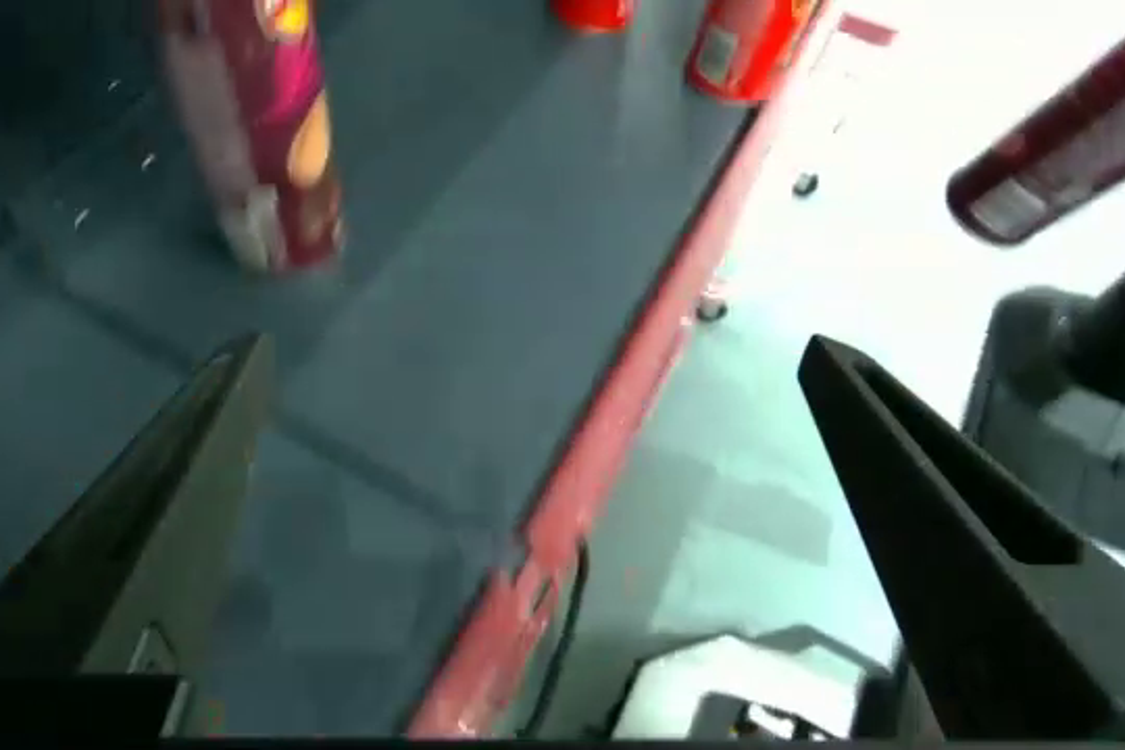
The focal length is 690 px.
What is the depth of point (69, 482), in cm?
31.9
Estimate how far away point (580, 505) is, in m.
0.350
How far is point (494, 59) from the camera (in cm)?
48.7
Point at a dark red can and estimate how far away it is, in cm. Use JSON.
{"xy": [238, 42], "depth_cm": 26.0}
